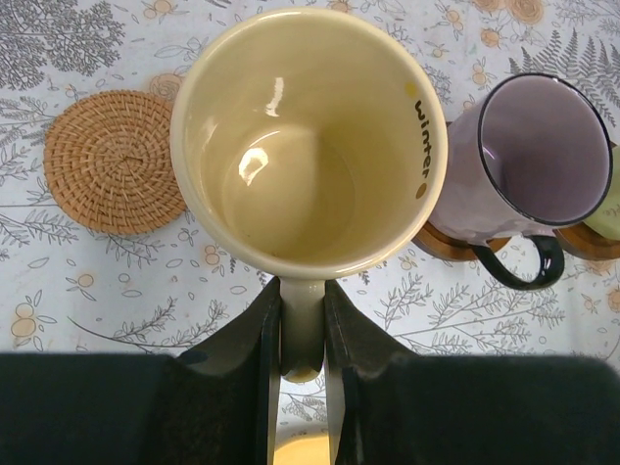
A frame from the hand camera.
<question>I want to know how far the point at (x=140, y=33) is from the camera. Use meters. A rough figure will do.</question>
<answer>Close to 0.27 m.</answer>
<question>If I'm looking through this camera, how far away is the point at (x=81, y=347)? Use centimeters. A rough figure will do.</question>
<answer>Its depth is about 23 cm.</answer>
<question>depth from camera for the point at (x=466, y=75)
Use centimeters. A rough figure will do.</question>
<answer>Close to 32 cm.</answer>
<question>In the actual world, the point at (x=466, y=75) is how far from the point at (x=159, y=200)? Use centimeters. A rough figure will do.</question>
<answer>Just about 27 cm.</answer>
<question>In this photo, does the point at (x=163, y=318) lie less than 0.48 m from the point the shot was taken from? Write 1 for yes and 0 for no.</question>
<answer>1</answer>
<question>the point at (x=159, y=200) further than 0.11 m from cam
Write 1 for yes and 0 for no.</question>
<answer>1</answer>
